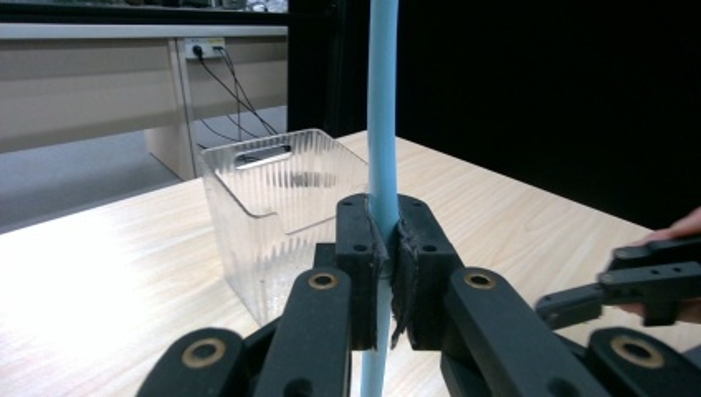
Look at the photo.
Say which is more distant from the camera: point [422, 129] or point [164, 179]. Answer in JSON.

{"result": "point [164, 179]"}

Say which is more distant from the camera: point [61, 181] or point [35, 220]. Answer in JSON.

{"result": "point [61, 181]"}

Say which is more distant from the camera: point [316, 306] or point [184, 53]. Answer in JSON.

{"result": "point [184, 53]"}

How far is point [61, 181] located from point [316, 306]? Give it in feet. Answer in JSON.

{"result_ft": 7.5}

